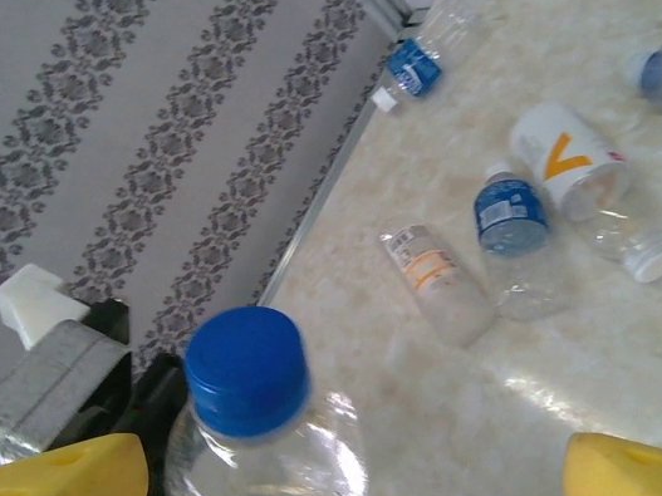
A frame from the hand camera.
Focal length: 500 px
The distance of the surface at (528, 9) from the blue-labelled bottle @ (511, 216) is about 321 millimetres.
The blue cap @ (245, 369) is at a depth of 122 millimetres.
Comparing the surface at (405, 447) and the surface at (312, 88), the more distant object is the surface at (312, 88).
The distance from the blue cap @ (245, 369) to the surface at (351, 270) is 525 millimetres.
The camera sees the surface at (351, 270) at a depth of 644 millimetres.
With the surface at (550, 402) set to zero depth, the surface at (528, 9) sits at 193 millimetres.
